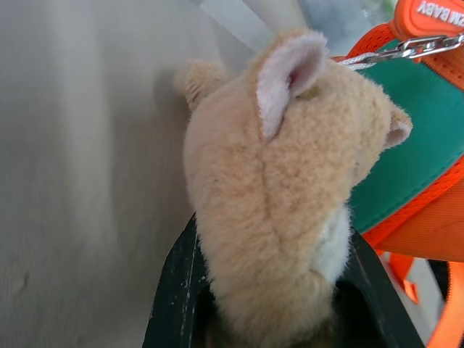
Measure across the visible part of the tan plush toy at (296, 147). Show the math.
True span: about 5.1 cm
Opposite edges: (272, 42), (332, 295)
Span in the image = sqrt((332 - 272)^2 + (295 - 42)^2) = 260 px
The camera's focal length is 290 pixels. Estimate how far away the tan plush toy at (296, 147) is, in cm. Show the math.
Distance = focal length * true span / span in the image = 290 * 5.1 / 260 = 5.7 cm
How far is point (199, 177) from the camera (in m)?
0.061
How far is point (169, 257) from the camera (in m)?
0.066
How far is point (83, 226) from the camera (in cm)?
8.0
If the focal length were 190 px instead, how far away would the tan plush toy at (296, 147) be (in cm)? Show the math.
Distance = focal length * true span / span in the image = 190 * 5.1 / 260 = 3.7 cm
